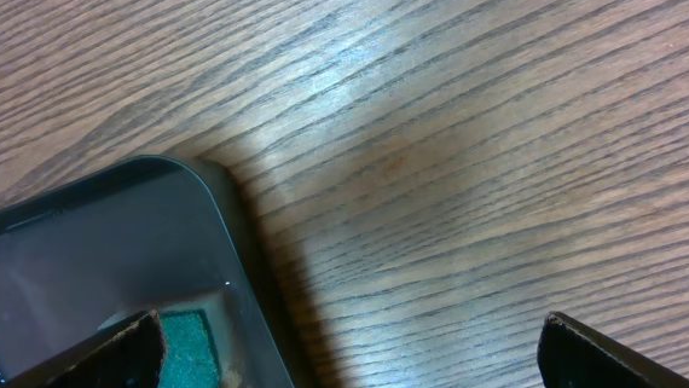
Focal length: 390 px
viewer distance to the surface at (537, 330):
7.6 in
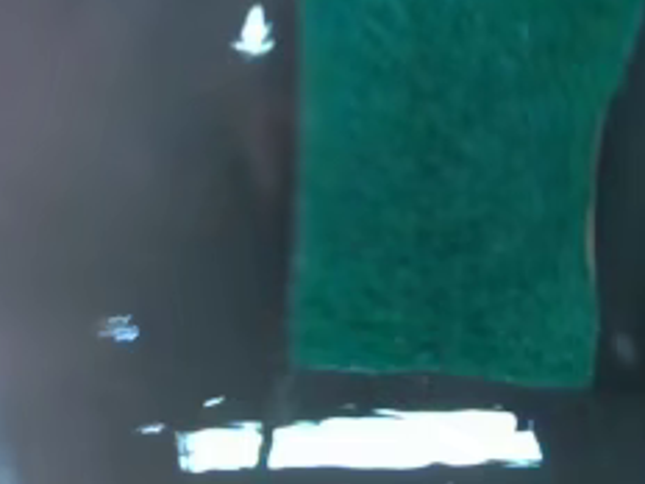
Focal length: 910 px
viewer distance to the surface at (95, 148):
7.4 in
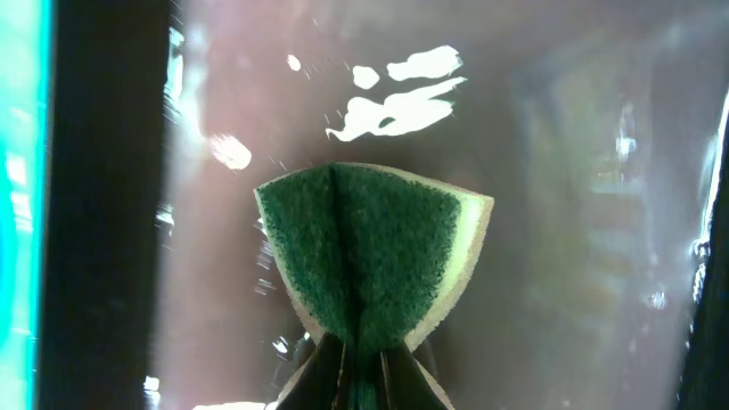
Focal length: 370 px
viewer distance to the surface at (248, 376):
4.8 in
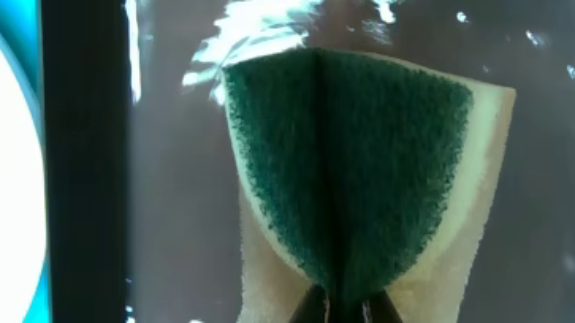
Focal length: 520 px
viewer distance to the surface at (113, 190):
7.4 in
